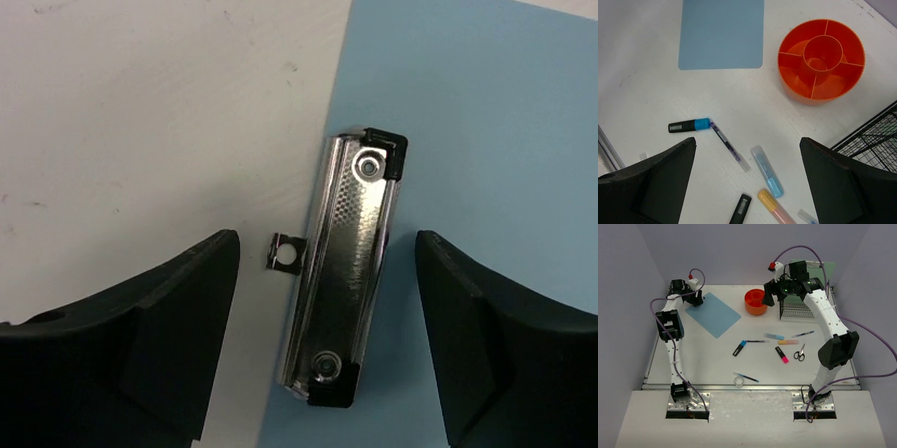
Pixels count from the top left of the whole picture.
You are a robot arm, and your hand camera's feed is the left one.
**How far ahead, along the approach direction, is the pale blue clipboard at x=511, y=136 from the gripper fingers? Measure in cm. Tell me briefly.**
Still 3 cm.

**By how much, and which way, is the pale blue clipboard at x=511, y=136 off to the side of the gripper? Measure in cm. Tell me briefly.**
Around 7 cm right.

